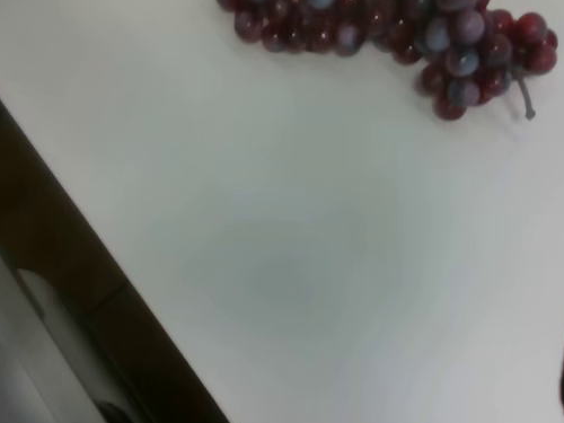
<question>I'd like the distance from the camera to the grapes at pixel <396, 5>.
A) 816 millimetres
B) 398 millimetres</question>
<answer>B</answer>
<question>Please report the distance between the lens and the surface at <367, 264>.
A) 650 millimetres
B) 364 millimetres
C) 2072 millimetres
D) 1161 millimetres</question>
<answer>B</answer>
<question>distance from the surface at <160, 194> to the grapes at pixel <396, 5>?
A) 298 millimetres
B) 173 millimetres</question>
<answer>B</answer>
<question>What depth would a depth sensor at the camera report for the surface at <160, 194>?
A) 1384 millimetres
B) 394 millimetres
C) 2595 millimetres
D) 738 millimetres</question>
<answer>B</answer>
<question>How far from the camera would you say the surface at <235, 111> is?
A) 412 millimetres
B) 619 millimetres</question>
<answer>A</answer>
